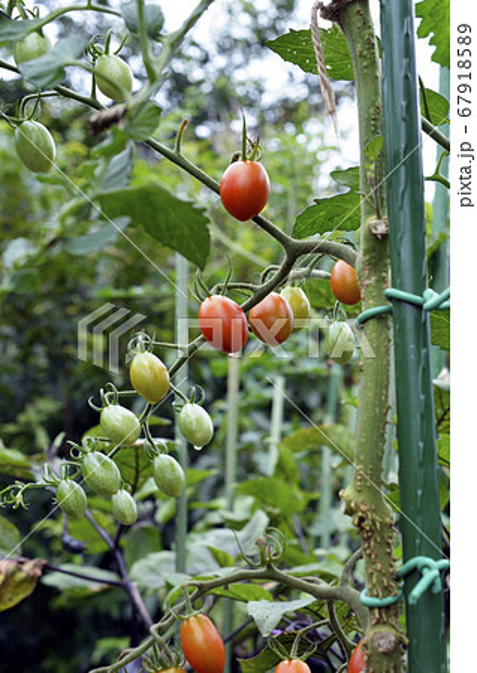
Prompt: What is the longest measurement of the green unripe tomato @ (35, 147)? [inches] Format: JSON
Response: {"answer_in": 1.3}

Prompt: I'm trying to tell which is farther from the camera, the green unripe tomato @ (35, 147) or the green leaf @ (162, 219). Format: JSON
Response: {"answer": "green unripe tomato"}

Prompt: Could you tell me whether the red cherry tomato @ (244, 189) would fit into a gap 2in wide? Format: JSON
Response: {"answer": true}

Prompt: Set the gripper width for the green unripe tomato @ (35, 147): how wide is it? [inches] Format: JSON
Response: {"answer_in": 0.9}

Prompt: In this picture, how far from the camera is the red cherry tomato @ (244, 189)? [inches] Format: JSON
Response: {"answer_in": 24.6}

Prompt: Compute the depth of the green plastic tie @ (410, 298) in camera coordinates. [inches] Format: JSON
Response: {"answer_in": 22.7}

